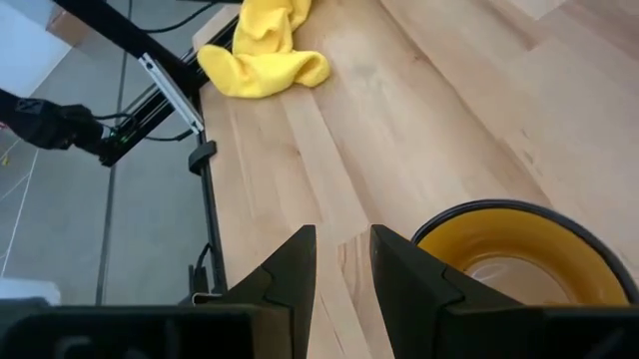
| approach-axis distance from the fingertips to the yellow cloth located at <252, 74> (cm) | 42.9 |
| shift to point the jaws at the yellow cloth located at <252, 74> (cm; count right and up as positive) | -11.1, 3.5 |
